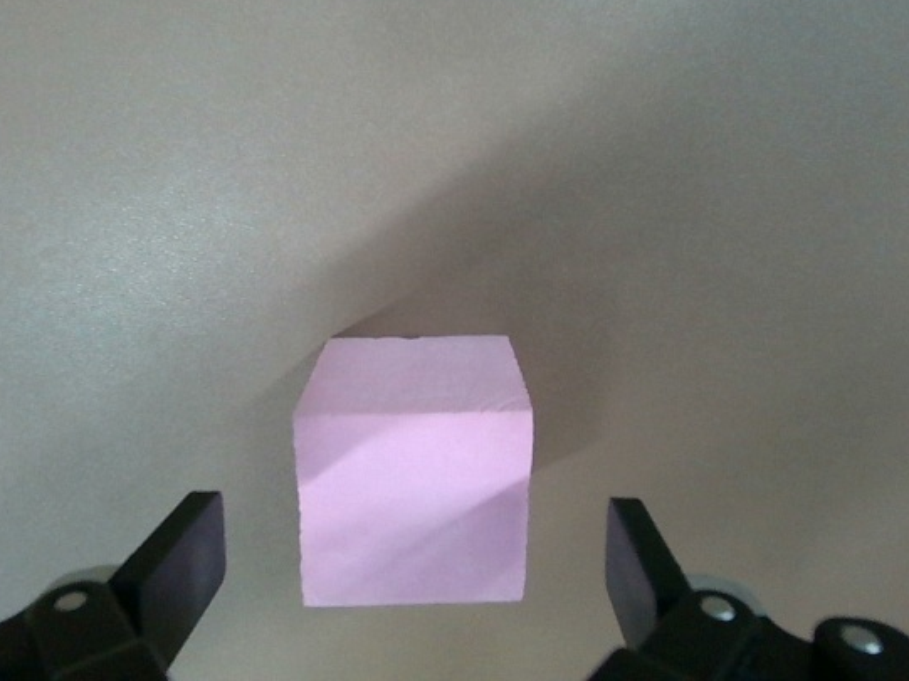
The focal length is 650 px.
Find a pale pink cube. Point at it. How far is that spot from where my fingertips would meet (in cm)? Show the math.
Where the fingertips would meet: pixel (416, 530), depth ≈ 16.4 cm
Pale pink cube: pixel (412, 466), depth ≈ 17.3 cm
Forward = object depth − fingertip depth = 17.3 − 16.4 = 0.9 cm
Right of the fingertips ≈ -0.2 cm
Down from the fingertips ≈ -1.4 cm
Straight-line distance = √(forward² + right² + down²) = √(0.9² + (-0.2)² + (-1.4)²) = 1.7 cm
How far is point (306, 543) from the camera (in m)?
0.18
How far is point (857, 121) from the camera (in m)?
0.21
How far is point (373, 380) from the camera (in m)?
0.19
